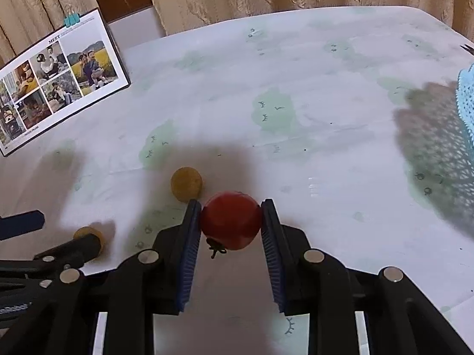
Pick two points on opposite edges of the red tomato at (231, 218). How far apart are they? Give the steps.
True size ≈ 2.5 cm
Opposite edges: (217, 242), (246, 194)
Size in pixels = √((246 - 217)² + (242 - 194)²) = 56 px
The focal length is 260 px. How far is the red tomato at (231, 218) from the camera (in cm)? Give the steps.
Depth = focal length × true size / size in pixels = 260 × 2.5 / 56 = 11.6 cm
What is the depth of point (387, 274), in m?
0.061
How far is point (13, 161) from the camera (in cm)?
33.7
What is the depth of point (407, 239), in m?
0.136
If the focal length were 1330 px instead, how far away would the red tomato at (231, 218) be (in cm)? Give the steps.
Depth = focal length × true size / size in pixels = 1330 × 2.5 / 56 = 59.4 cm
